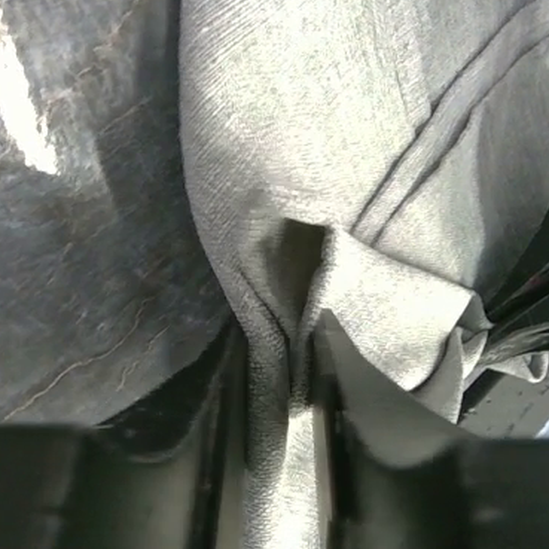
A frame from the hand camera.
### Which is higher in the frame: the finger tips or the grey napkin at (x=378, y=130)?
In the frame, the grey napkin at (x=378, y=130) appears higher than the finger tips.

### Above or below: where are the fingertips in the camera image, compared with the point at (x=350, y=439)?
The fingertips appear above the point at (x=350, y=439) in the camera image.

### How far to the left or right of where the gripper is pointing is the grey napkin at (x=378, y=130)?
The left/right displacement of the grey napkin at (x=378, y=130) relative to the tool tip is 1.2 inches right.

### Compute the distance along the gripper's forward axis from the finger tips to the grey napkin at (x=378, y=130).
The fingertips would draw even with the grey napkin at (x=378, y=130) after a forward move of 2.5 inches.

